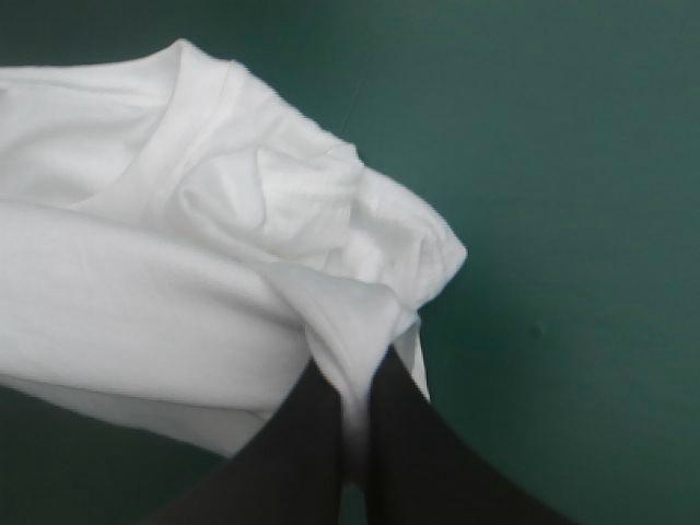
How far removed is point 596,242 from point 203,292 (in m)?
0.142

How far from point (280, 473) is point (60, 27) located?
9.76 inches

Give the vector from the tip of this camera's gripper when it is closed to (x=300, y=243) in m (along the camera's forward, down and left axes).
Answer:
(0.068, -0.030, 0.019)

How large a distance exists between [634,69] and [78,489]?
28.2 centimetres

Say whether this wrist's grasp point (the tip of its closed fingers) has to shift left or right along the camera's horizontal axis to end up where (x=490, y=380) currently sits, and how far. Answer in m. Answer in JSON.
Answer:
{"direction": "right", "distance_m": 0.052}

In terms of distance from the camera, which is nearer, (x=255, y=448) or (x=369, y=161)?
(x=255, y=448)

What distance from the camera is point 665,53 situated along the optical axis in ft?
0.656

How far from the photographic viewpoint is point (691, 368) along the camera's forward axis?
193 millimetres

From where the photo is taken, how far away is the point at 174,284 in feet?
0.508

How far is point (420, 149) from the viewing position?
214mm

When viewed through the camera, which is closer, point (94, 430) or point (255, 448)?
point (255, 448)

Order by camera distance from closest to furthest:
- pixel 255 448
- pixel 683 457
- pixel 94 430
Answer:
pixel 255 448 → pixel 683 457 → pixel 94 430

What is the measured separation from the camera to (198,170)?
0.636 ft

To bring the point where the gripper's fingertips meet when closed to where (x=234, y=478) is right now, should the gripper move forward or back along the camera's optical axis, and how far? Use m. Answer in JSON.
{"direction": "back", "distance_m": 0.054}

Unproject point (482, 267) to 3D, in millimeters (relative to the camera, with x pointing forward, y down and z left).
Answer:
(208, 12, -51)

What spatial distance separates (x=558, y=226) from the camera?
0.203 m

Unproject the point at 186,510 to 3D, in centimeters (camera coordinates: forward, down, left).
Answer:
(6.0, 3.0, 1.8)

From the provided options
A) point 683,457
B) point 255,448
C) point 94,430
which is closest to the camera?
point 255,448

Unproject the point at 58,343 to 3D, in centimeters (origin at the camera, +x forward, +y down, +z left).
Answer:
(15.5, 3.0, 8.3)

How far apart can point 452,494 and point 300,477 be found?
0.75 inches

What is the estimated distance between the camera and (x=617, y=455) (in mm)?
197

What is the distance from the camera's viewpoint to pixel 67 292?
0.160 meters

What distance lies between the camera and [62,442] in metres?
0.237

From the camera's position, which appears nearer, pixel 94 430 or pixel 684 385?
pixel 684 385

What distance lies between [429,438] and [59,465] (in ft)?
0.721

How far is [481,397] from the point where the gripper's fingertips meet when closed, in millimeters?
101

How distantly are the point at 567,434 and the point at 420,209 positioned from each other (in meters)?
0.099
